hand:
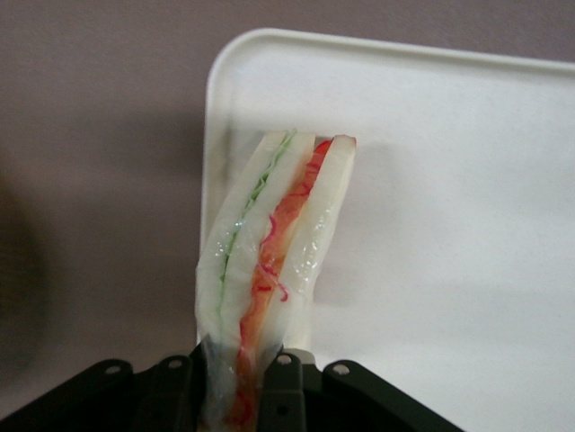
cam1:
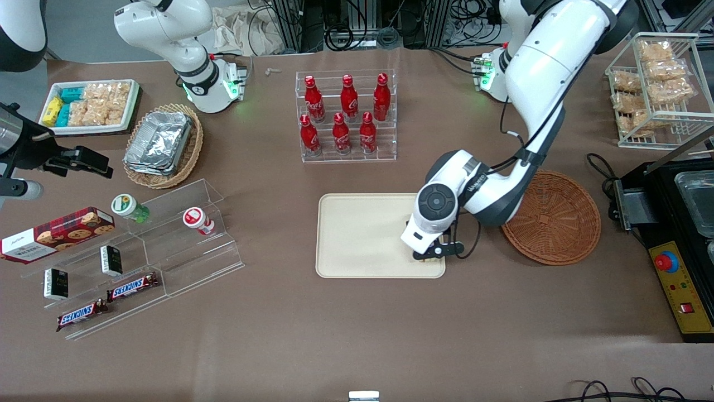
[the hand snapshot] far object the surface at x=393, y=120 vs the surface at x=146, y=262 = surface at x=146, y=262
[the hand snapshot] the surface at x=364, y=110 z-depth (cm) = 19.7
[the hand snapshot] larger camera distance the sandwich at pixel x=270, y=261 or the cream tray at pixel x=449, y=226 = cream tray
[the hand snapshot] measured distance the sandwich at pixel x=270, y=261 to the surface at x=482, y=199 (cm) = 14.4
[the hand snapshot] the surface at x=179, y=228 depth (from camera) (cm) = 23.7
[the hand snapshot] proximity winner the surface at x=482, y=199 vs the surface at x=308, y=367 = surface at x=308, y=367
